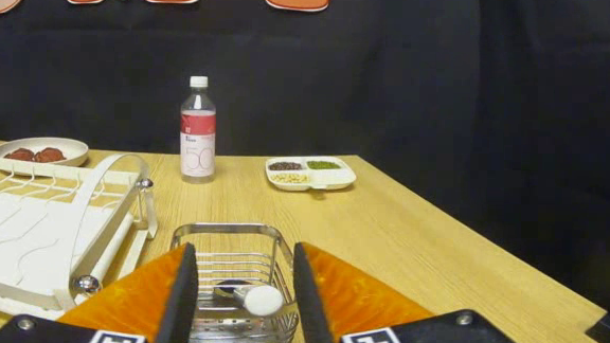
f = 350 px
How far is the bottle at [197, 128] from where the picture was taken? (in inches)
20.2 inches

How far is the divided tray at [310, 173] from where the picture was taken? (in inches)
22.8 inches

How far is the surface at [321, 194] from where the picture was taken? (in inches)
21.2 inches

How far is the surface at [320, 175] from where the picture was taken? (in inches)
22.5 inches

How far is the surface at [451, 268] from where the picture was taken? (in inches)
13.6 inches

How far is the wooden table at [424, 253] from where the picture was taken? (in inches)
14.9 inches

